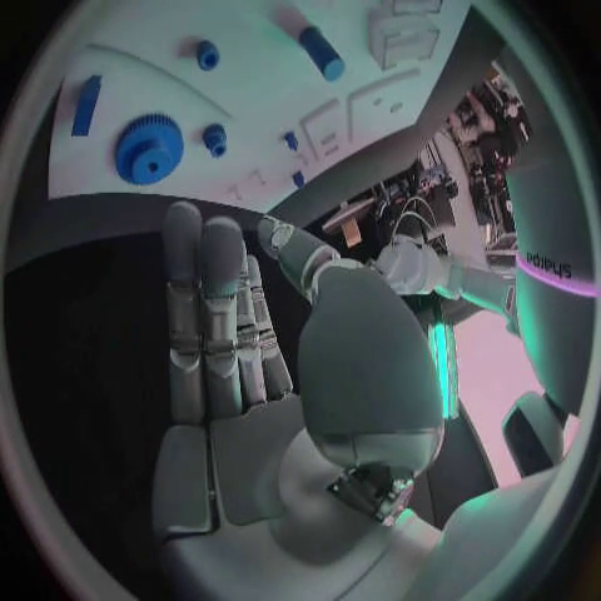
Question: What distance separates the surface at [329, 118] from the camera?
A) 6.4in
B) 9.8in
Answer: A

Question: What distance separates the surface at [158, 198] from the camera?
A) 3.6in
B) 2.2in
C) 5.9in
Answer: C

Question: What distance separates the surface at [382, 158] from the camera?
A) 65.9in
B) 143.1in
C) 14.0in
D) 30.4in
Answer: C

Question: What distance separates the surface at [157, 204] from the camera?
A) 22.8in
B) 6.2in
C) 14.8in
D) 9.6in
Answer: B

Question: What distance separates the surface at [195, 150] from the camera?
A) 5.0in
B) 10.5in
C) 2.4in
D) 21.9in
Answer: A

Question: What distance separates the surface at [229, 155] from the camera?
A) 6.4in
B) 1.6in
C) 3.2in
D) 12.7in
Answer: A

